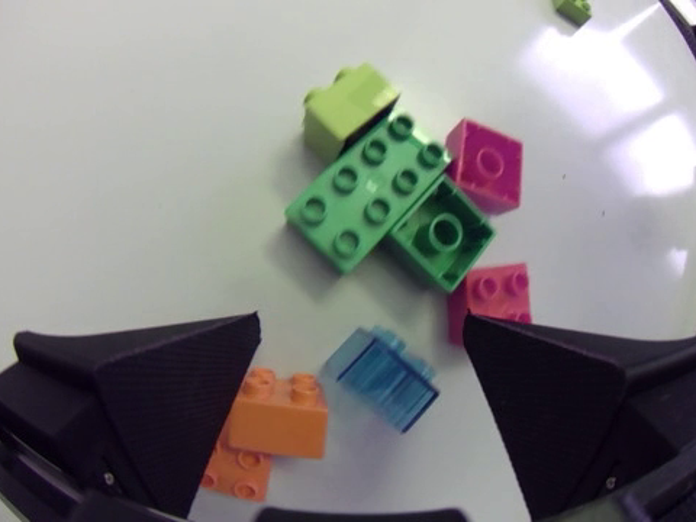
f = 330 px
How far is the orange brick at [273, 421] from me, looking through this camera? 0.098 metres
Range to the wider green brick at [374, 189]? 0.117 metres
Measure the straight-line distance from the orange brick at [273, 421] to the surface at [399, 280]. 0.074 metres
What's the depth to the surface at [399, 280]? 0.136 metres
